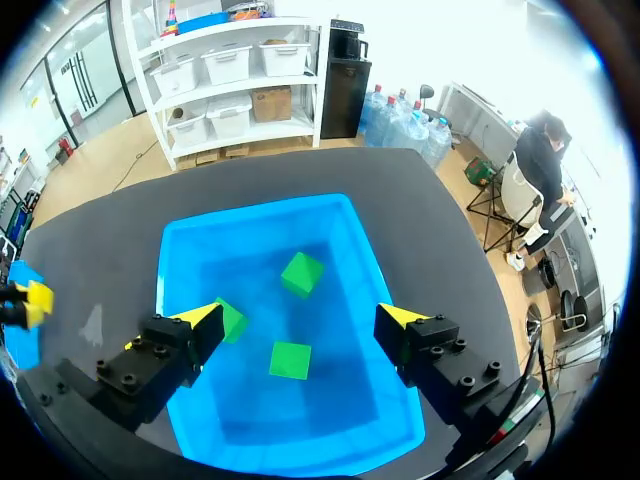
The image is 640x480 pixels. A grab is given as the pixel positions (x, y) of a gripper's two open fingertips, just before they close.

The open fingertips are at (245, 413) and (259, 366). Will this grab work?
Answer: No

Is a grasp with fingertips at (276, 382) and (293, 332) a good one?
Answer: Yes

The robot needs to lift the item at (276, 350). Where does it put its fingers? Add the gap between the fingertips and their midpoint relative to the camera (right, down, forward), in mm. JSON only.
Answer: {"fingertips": [[262, 354], [320, 363]], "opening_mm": 52, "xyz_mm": [-14, 113, 165]}

